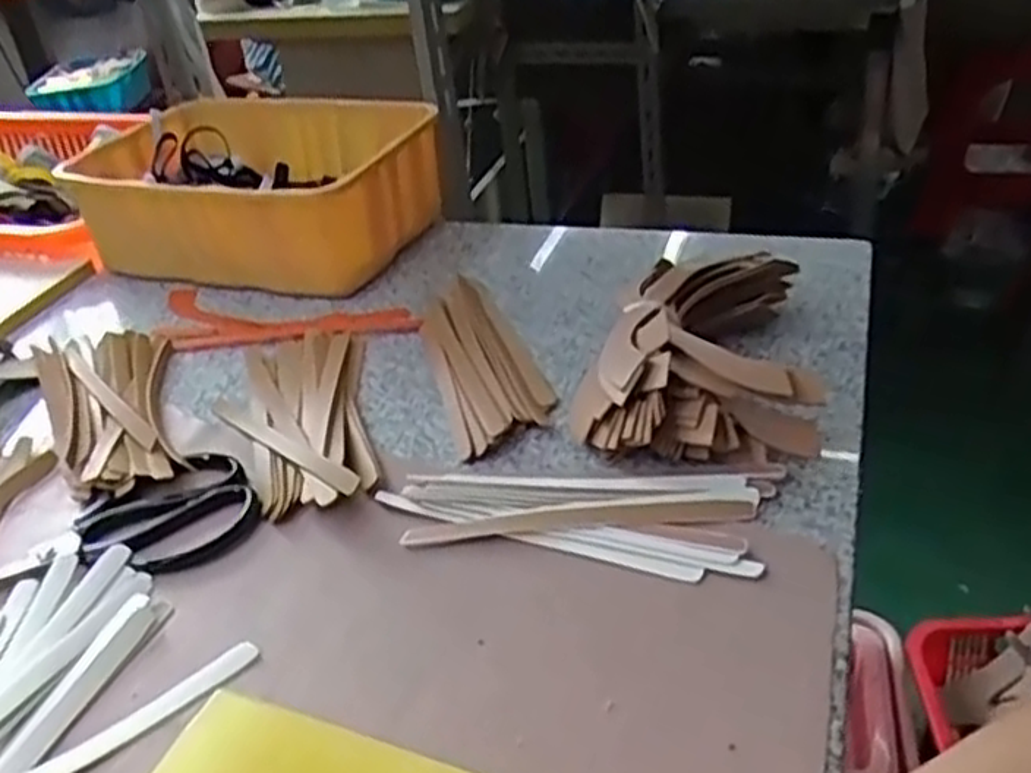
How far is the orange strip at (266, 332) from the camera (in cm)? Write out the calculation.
Opposite edges: (161, 327), (420, 327)
True size ≈ 21.4 cm
Apparent size = 420 − 161 = 259 px
Focal length ≈ 970 px
Depth = focal length × true size ÷ apparent size = 970 × 21.4 ÷ 259 = 80.1 cm
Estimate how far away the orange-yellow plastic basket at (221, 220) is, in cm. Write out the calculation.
Opposite edges: (54, 178), (440, 178)
True size ≈ 36.5 cm
Apparent size = 440 − 54 = 386 px
Depth = focal length × true size ÷ apparent size = 970 × 36.5 ÷ 386 = 91.7 cm
